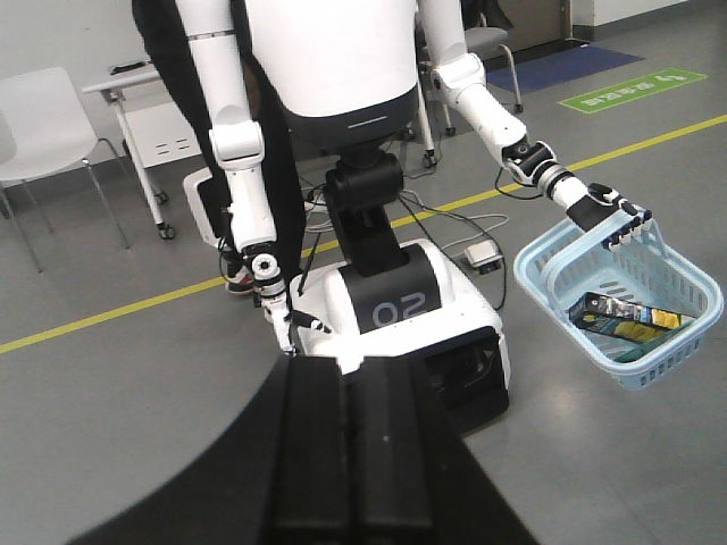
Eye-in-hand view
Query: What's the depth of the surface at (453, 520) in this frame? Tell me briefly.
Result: The estimated depth of the surface at (453, 520) from the camera is 7.7 cm.
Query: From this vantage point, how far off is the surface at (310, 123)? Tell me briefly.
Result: Measured from the camera, the surface at (310, 123) is 104.5 cm away.
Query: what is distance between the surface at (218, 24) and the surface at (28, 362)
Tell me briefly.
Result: From the surface at (218, 24) to the surface at (28, 362) it is 166.5 cm.
